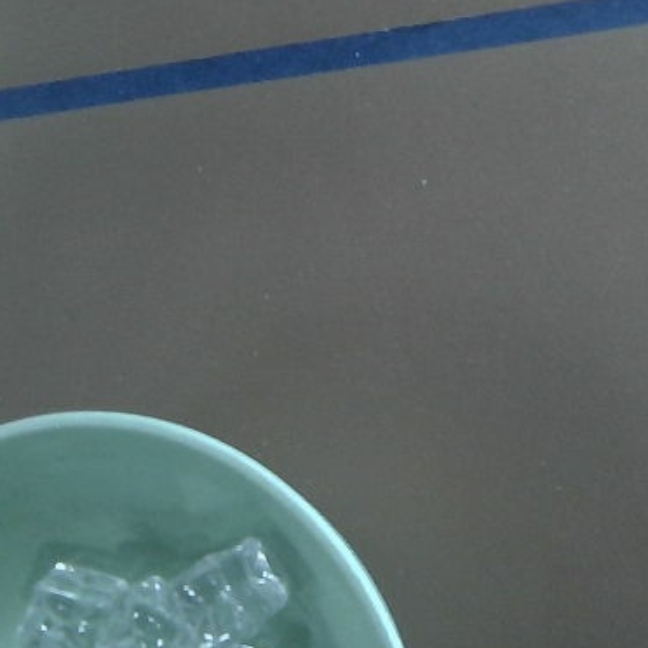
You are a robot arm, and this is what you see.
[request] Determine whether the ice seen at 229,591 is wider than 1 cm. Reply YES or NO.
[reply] YES
